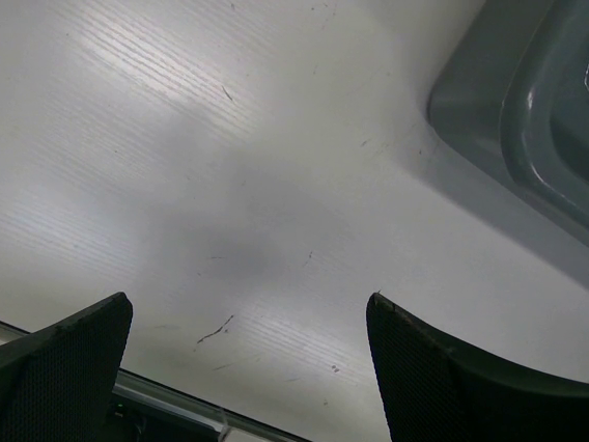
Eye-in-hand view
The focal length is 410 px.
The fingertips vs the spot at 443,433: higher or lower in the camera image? Higher
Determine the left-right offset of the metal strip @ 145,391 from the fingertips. Left 9.9 cm
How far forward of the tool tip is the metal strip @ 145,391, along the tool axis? Approximately 5.2 cm
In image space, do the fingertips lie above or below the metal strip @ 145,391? Above
